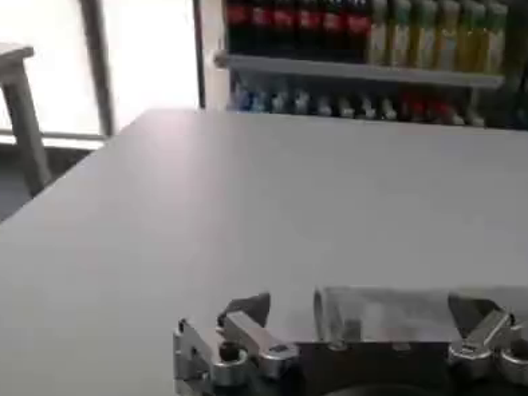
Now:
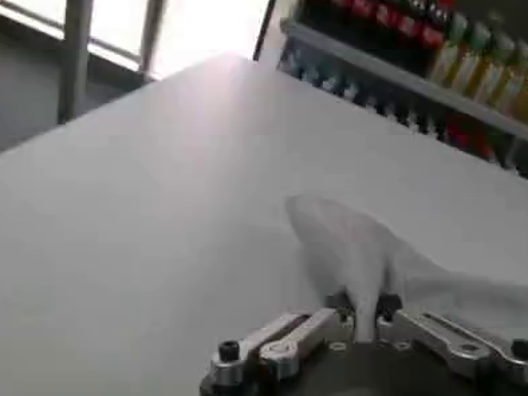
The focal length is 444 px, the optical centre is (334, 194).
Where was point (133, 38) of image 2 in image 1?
[88, 119]
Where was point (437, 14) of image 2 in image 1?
[355, 1]
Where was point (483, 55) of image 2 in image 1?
[411, 24]
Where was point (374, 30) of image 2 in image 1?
[303, 36]
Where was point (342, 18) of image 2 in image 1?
[269, 35]
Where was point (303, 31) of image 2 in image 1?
[239, 59]
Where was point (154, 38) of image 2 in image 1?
[110, 113]
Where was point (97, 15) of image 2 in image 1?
[50, 110]
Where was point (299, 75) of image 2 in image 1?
[249, 101]
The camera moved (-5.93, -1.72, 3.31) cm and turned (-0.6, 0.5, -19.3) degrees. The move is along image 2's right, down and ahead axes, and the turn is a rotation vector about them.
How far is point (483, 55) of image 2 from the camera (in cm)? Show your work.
In image 1: (411, 24)
Lens distortion: small
With the camera's turn undone = (411, 24) rotated by (0.6, -0.5, 19.3) degrees = (460, 54)
Shift in x = 460 - 483 = -23 px
Pixels from centre = 460 - 334 = 126 px
Depth = (focal length * move right - pixels from centre * move ahead) / shift = (444 * (-5.93) - 126 * 3.31) / (-23) = (-2632.92 - 417.06) / (-23) = -3049.98 / (-23) = 132.6 cm
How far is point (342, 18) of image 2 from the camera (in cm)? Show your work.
In image 1: (269, 35)
Lens distortion: small
With the camera's turn undone = (269, 35) rotated by (0.6, -0.5, 19.3) degrees = (322, 16)
Shift in x = 322 - 342 = -20 px
Pixels from centre = 322 - 334 = -12 px
Depth = (focal length * move right - pixels from centre * move ahead) / shift = (444 * (-5.93) - (-12) * 3.31) / (-20) = (-2632.92 - (-39.72)) / (-20) = -2593.2 / (-20) = 129.7 cm
